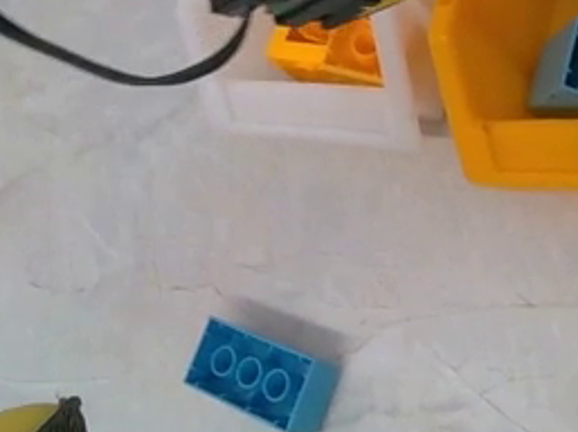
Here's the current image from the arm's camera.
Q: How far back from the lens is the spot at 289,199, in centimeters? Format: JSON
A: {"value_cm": 43.7}
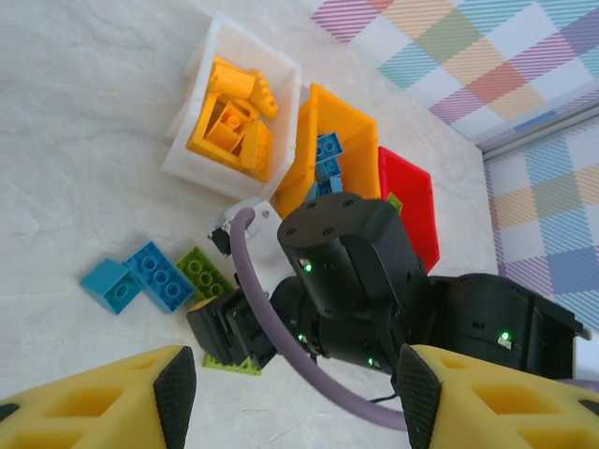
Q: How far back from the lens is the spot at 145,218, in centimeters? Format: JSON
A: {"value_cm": 36.3}
